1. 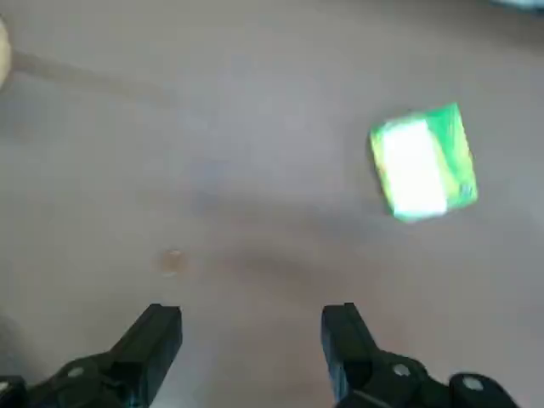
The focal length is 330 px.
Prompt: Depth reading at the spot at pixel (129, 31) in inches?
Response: 17.3 in

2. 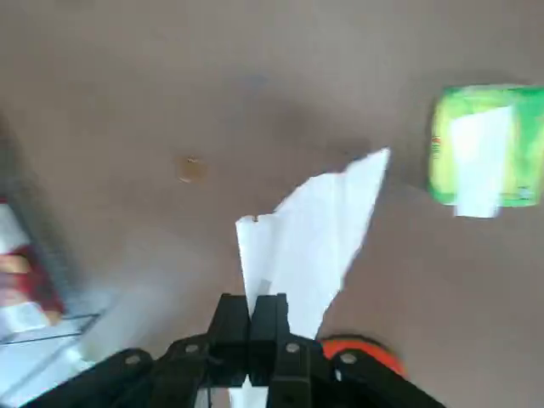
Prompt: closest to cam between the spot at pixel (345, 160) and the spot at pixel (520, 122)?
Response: the spot at pixel (520, 122)

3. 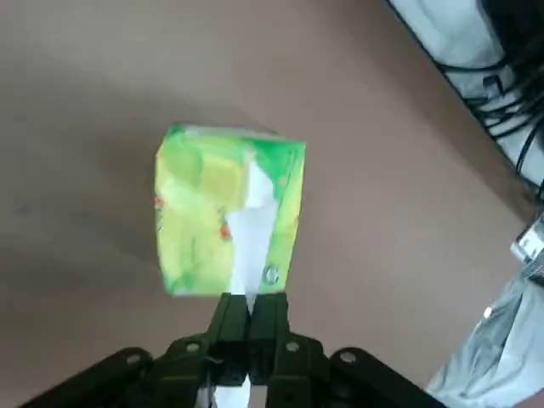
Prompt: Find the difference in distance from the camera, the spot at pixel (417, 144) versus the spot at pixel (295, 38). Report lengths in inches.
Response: 2.9 in

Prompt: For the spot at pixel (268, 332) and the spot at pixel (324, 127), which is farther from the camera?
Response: the spot at pixel (324, 127)

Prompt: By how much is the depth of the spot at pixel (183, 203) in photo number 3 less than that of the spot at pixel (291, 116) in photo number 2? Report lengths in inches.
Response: 7.1 in

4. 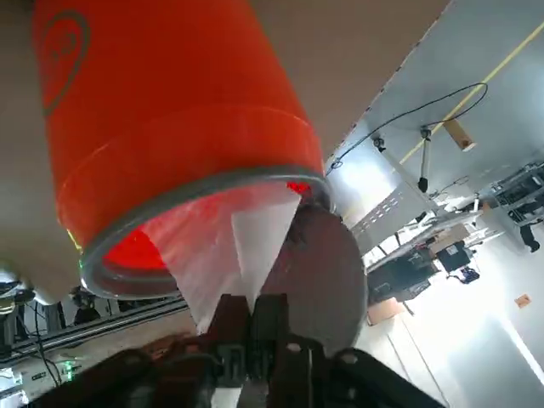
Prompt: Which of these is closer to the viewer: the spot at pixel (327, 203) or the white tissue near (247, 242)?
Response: the white tissue near (247, 242)

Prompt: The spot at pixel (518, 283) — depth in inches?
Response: 214.9 in

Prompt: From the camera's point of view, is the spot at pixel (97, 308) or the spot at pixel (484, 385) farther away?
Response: the spot at pixel (484, 385)

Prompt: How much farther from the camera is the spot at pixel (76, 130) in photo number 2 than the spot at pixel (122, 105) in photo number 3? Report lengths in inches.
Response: 8.9 in

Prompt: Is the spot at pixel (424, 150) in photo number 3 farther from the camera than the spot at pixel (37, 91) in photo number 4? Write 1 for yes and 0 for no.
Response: 1

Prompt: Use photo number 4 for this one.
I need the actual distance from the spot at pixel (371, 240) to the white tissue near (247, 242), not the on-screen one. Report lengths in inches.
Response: 104.7 in

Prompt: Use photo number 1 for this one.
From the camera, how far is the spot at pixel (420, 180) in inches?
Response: 16.4 in

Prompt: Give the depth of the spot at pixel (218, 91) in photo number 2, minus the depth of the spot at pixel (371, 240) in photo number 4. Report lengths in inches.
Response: -88.6 in

